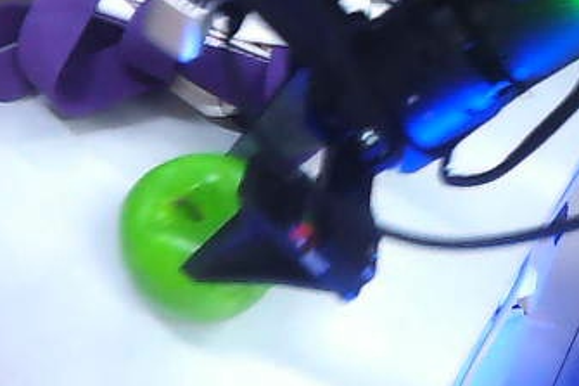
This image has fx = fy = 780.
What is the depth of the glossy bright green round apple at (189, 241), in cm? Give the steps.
Actual size ≈ 7.7 cm
Edge pixels: (174, 159), (204, 319)
Apparent size = √((204 − 174)² + (319 − 159)²) = 163 px
Depth = focal length × actual size / apparent size = 780 × 7.7 / 163 = 36.8 cm
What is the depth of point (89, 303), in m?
0.40
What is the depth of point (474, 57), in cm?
27.4
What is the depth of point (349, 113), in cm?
28.9
